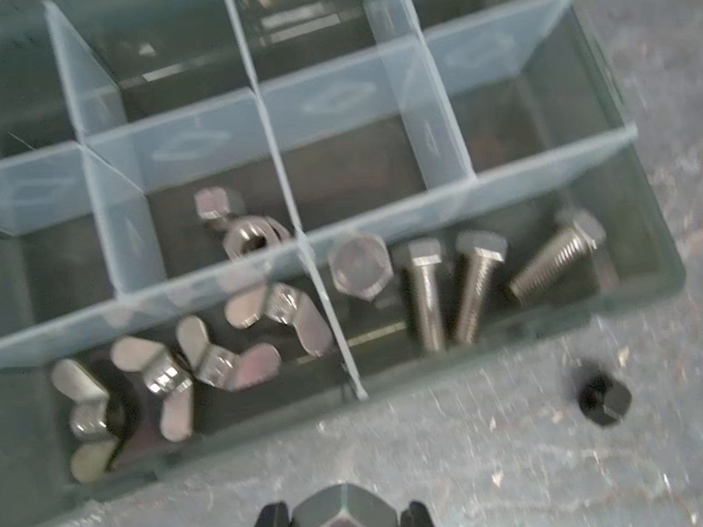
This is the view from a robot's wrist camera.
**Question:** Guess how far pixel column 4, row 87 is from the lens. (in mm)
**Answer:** About 213 millimeters

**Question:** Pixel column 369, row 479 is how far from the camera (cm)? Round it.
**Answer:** About 20 centimeters

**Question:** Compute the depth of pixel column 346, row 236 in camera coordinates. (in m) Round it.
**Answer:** About 0.17 meters

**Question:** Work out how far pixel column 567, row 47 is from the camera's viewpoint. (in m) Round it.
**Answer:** About 0.21 meters

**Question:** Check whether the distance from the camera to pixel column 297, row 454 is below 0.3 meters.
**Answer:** Yes

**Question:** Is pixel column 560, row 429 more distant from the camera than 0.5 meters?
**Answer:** No

